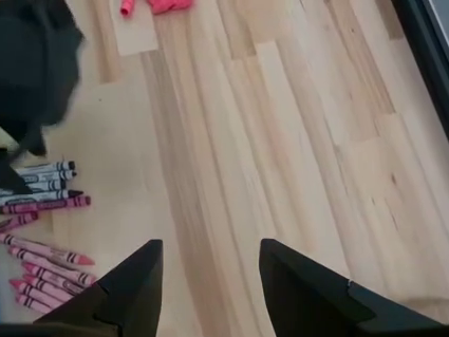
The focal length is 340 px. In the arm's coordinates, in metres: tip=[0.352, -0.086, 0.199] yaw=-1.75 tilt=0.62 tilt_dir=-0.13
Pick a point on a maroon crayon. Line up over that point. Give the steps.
Maroon crayon: at (75, 202)
Where the gripper would land: (200, 271)
Gap right in the picture ≈ -0.115 m
Gap up in the picture ≈ 0.062 m
Picture right, in the arm's axes = (cos(yaw), sin(yaw)) = (cos(-1.75), sin(-1.75)) = (-0.178, -0.984)
Picture up, in the arm's axes = (-sin(yaw), cos(yaw)) = (0.984, -0.178)
Move = gap right · picture right + gap up · picture up = -0.115 · (-0.178, -0.984) + 0.062 · (0.984, -0.178) = (0.081, 0.102) m
Goal = tip + move = (0.352, -0.086) + (0.081, 0.102) = (0.433, 0.016) m
Distance to move = √(0.081² + 0.102²) = 0.130 m
Already lined up (within 0.02 m)? 0.130 ≥ 0.02, so no
